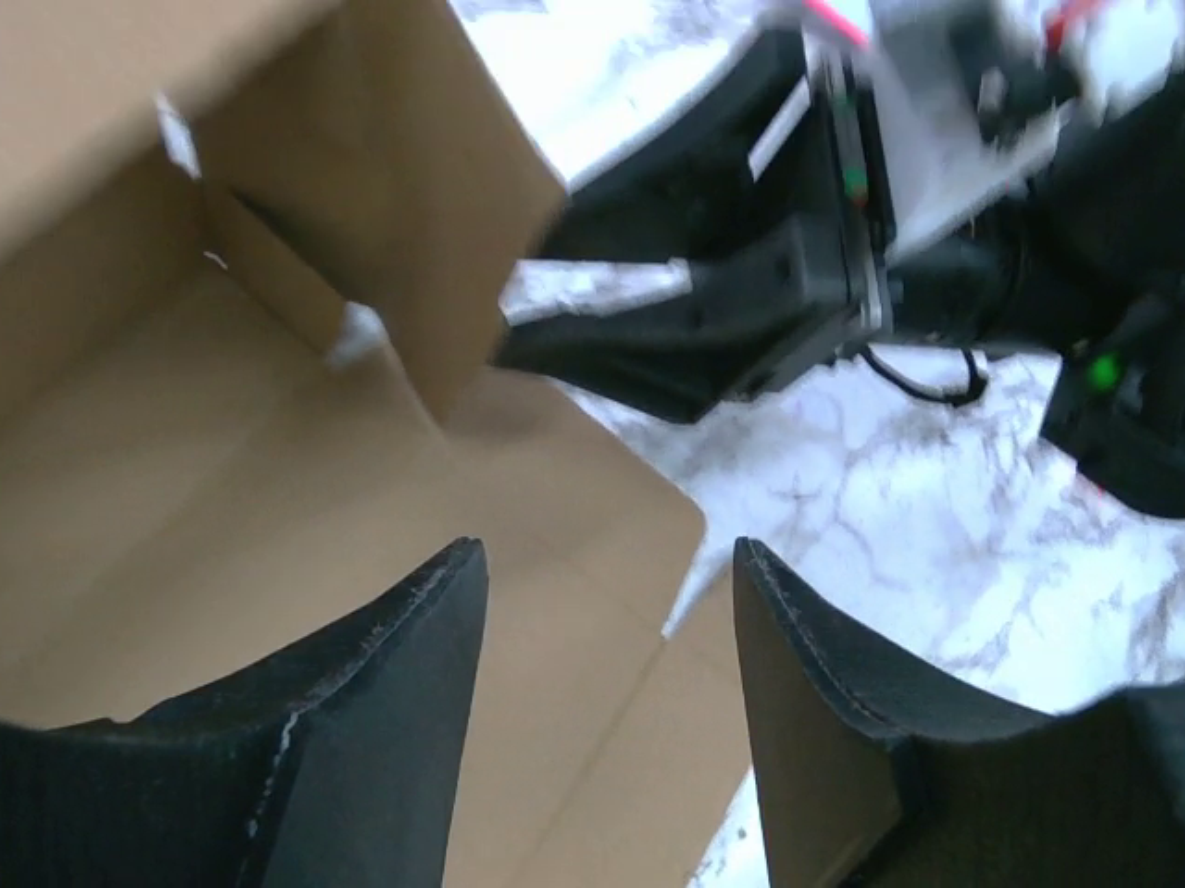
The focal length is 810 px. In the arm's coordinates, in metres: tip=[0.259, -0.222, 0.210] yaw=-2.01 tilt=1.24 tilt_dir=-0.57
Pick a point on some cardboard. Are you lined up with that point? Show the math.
Cardboard: at (150, 491)
Where the gripper would land if it went straight down: (448, 653)
Gap right in the image: about -0.111 m
Gap up in the image: about 0.053 m
Image right, in the arm's axes = (cos(yaw), sin(yaw)) = (cos(-2.01), sin(-2.01)) = (-0.425, -0.905)
Image up, in the arm's axes = (-sin(yaw), cos(yaw)) = (0.905, -0.425)
Move = gap right * image right + gap up * image up = -0.111 * (-0.425, -0.905) + 0.053 * (0.905, -0.425) = (0.095, 0.078) m
New position = tip + move = (0.259, -0.222) + (0.095, 0.078) = (0.354, -0.144) m
Distance to move = sqrt(0.095^2 + 0.078^2) = 0.123 m
Lined up (within 0.02 m)? 0.123 >= 0.02, so no
